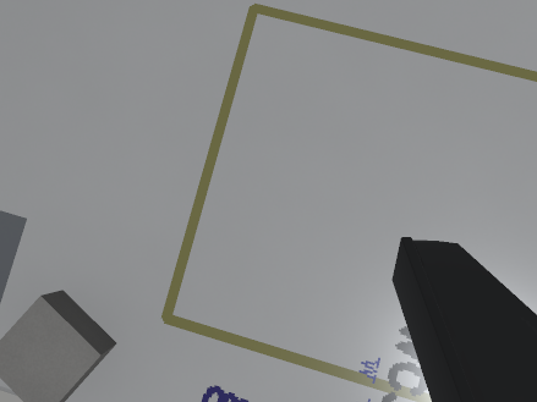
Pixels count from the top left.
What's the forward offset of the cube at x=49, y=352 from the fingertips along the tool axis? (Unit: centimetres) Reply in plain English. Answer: Only counting the approach direction, the cube at x=49, y=352 is forward of the fingertip plane by 7 centimetres.
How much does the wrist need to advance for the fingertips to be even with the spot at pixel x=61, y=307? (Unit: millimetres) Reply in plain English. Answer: The spot at pixel x=61, y=307 lies ahead of the gripper tips, along the gripper axis, by 90 millimetres.
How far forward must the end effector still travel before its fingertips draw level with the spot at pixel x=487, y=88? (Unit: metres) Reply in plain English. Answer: Along the gripper's pointing direction, the spot at pixel x=487, y=88 lies ahead of the fingertips by 0.15 metres.
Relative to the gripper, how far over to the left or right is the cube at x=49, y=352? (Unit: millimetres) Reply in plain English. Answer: The left-right offset of the cube at x=49, y=352 with respect to the end effector is 46 millimetres to the left.
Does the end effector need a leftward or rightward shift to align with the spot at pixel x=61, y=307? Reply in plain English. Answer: The spot at pixel x=61, y=307 lies to the gripper's left.
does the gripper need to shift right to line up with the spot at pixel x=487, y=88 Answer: yes
